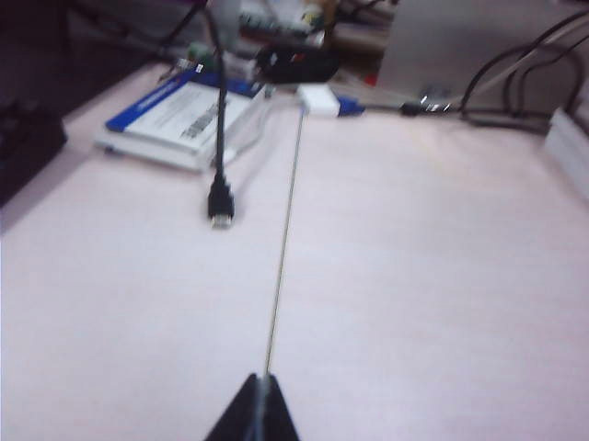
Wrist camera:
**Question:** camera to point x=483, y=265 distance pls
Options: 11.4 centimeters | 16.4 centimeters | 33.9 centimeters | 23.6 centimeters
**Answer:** 33.9 centimeters

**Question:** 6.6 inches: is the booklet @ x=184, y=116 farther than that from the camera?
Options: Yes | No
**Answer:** Yes

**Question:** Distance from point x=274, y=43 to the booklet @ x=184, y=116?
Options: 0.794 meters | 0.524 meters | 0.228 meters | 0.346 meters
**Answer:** 0.228 meters

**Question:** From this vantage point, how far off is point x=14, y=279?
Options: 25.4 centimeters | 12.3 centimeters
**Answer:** 25.4 centimeters

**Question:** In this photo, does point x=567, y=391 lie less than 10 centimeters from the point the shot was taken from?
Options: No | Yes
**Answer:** No

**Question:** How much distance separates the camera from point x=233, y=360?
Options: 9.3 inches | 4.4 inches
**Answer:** 9.3 inches

